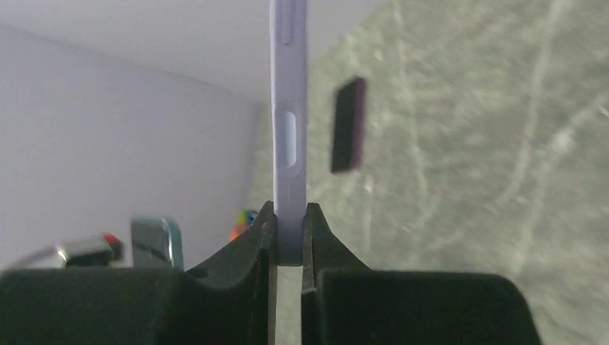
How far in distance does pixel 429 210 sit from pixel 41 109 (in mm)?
832

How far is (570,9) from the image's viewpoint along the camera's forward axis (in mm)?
269

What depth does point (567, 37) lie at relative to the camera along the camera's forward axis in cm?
26.8

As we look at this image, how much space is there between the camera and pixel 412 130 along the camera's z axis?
405 millimetres

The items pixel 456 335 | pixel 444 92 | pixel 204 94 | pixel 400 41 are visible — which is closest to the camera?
pixel 456 335

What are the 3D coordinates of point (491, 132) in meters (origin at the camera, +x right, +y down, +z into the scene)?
(0.174, -0.037, 0.312)

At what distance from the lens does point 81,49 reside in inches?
31.32

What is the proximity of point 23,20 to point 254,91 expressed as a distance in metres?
0.510

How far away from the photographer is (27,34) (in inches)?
29.51

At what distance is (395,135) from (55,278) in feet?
1.390

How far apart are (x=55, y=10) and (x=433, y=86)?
725mm

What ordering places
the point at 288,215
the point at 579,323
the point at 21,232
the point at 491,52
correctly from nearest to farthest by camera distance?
the point at 288,215
the point at 579,323
the point at 491,52
the point at 21,232

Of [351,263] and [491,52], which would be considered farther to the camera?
[491,52]

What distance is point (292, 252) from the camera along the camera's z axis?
12.6cm

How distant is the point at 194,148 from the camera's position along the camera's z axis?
0.890 m

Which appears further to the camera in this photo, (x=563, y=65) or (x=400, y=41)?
(x=400, y=41)

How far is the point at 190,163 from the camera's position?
88.1 centimetres

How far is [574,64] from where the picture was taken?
25.9 centimetres

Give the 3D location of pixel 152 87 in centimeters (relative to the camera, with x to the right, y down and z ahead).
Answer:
(-38.6, -21.6, 86.0)

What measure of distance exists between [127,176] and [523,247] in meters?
0.806

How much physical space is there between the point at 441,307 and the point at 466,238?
0.318m

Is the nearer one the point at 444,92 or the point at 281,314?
the point at 444,92

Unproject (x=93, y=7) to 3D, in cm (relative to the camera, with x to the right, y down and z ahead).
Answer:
(-39.7, -31.0, 63.1)
